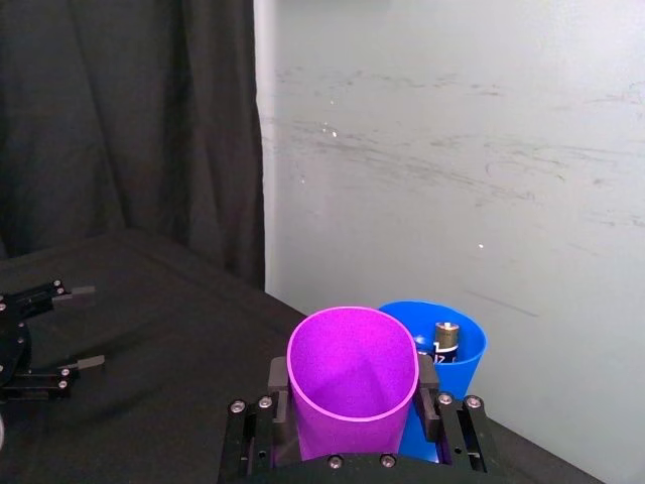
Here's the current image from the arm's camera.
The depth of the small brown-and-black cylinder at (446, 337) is 22.6 cm.
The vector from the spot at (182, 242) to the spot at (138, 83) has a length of 34.3 cm.
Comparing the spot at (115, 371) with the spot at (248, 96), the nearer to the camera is the spot at (115, 371).
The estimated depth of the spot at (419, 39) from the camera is 62.3 cm.
